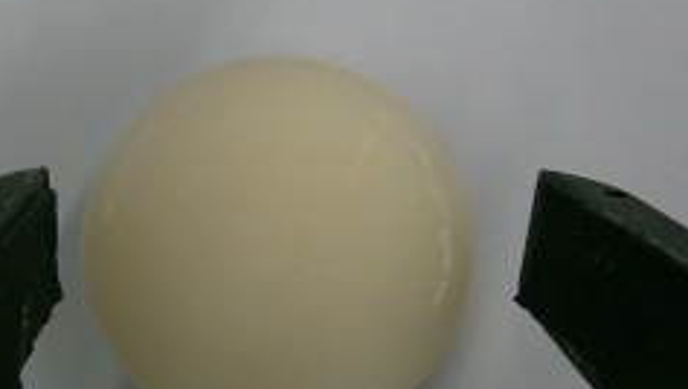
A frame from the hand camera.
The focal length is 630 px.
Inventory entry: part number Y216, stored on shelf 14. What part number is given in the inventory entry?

The part number is Y216.

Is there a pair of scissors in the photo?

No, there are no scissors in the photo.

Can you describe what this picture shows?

A smooth, rounded cream-coloured object sits on a plain pale grey surface between two dark gripper fingers.

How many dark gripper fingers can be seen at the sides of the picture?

Two fingers

Could you tell me how far apart the surface at (207, 82) and the smooth cream-coloured ball at pixel (280, 251) really are (m)? Return JSON.

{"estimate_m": 0.03}

Distance of the surface at (358, 224) from the lens (m)? Return JSON.

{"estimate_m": 0.10}

How far is the smooth cream-coloured ball at pixel (280, 251) from me, looking through this camera (m)? Return JSON.

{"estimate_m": 0.10}

